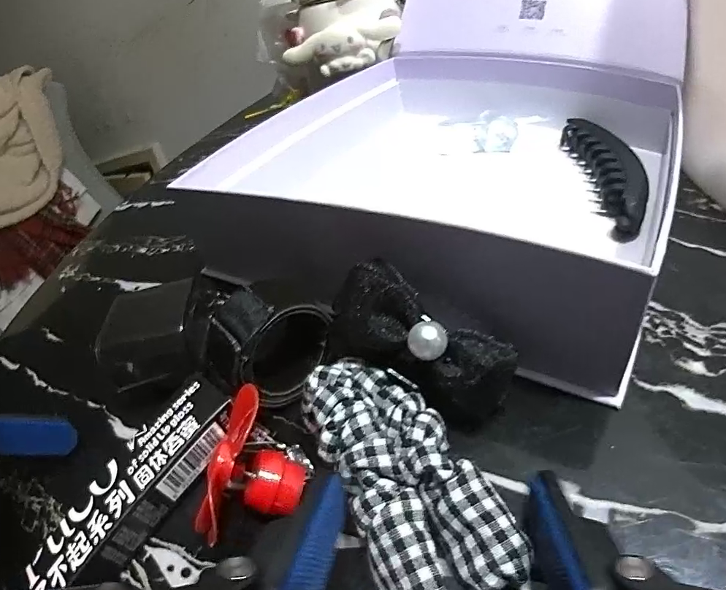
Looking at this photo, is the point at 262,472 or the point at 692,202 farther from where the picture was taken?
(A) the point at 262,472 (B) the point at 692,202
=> B
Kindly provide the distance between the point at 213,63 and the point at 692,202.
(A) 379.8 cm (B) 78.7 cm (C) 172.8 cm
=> B
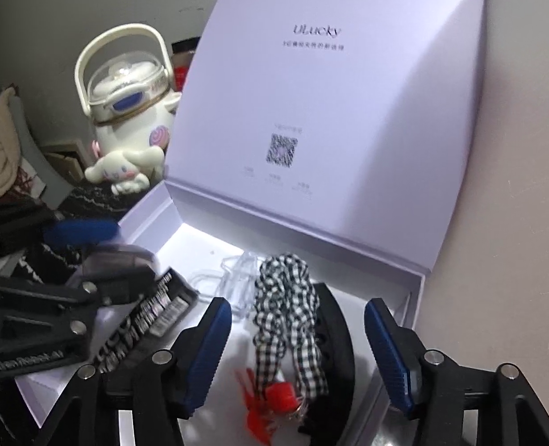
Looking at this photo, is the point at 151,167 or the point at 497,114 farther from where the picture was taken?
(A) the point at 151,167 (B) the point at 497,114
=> A
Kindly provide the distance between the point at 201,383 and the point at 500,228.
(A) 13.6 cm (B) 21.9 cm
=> A
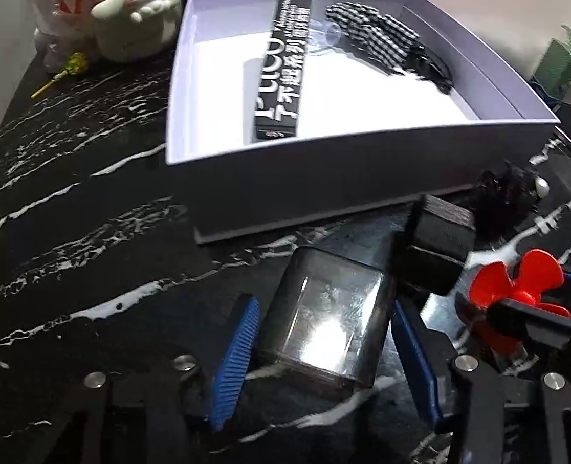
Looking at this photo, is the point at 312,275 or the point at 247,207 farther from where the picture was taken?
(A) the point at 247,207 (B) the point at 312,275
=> A
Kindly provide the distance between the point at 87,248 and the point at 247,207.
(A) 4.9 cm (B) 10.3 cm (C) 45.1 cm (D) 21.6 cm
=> B
